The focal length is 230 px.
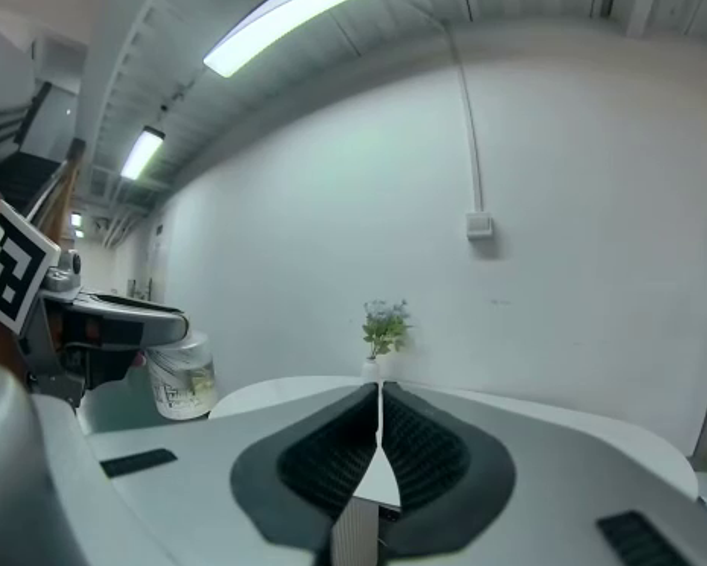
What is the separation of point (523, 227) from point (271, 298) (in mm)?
1198

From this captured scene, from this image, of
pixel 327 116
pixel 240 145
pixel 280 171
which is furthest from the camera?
pixel 240 145

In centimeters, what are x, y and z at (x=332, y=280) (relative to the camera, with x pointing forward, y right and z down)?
(101.6, -9.4, -0.9)

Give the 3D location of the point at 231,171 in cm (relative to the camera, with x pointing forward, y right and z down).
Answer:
(164.9, -99.8, -87.5)

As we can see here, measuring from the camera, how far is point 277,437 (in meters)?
0.07

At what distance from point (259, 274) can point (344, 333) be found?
655 mm

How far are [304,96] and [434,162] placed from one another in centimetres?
113.9

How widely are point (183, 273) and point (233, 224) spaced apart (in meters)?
0.95

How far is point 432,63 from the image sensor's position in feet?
2.70

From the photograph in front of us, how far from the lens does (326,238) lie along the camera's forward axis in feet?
3.45

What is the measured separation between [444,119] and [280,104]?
1315 millimetres

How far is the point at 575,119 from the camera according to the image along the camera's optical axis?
1.636ft

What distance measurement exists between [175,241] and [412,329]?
2.62 meters

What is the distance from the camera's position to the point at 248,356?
4.274 feet

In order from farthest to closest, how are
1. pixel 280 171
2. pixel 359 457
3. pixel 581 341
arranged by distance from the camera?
pixel 280 171 > pixel 581 341 > pixel 359 457

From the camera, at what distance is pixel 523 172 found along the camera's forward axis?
0.62 meters

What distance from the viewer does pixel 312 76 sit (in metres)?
1.29

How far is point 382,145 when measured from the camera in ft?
3.07

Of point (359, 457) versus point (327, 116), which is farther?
point (327, 116)

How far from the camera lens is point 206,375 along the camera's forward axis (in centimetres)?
19.3

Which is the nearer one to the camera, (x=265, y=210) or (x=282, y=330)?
(x=282, y=330)

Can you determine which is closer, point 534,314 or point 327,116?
point 534,314

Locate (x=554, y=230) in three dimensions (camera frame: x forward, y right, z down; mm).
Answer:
(568, 646, -165)
